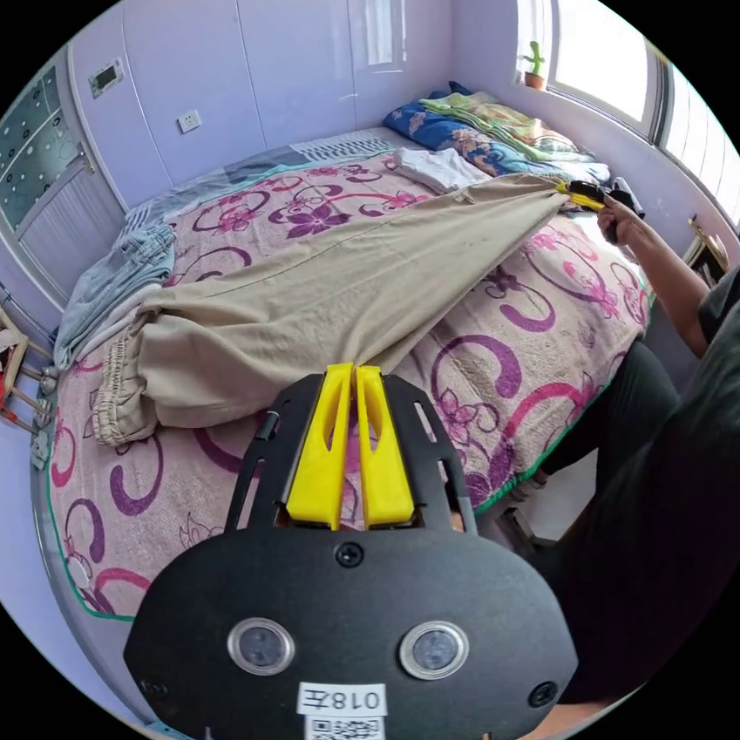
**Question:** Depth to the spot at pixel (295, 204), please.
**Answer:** 845 mm

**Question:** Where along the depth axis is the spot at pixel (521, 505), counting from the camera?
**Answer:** 1085 mm

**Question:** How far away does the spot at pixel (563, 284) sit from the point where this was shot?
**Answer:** 648 mm

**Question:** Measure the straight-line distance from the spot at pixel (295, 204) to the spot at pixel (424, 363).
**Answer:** 858 mm

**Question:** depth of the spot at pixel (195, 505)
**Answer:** 337 mm

